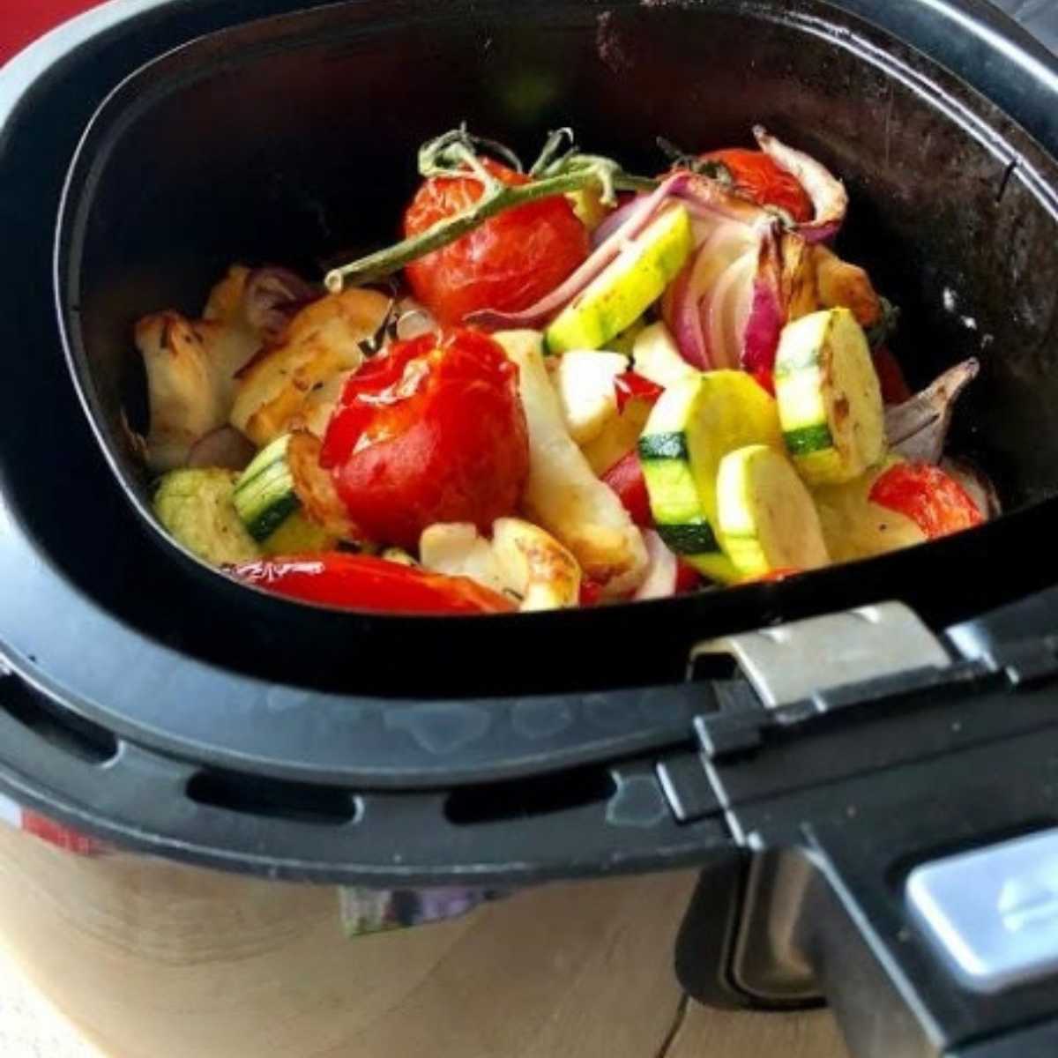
I'm curious how wide the roasted tomato on vine at column 428, row 437 is.
A: 2.0 in B: 5.0 in C: 3.2 in D: 7.9 in
A
I'd like to know the width of the zucchini slice at column 698, row 459.
A: 3.1 in B: 0.5 in C: 1.6 in D: 0.9 in
C
Depth reading at the zucchini slice at column 698, row 459?
A: 22.0 in B: 3.7 in C: 12.2 in D: 6.7 in
A
In terms of distance to the camera, which is greater: the roasted vegetable at column 368, row 585 or the green stem at column 470, row 222?
A: the roasted vegetable B: the green stem
B
Tell me how wide the green stem at column 470, row 222 is. [inches]
0.2 in
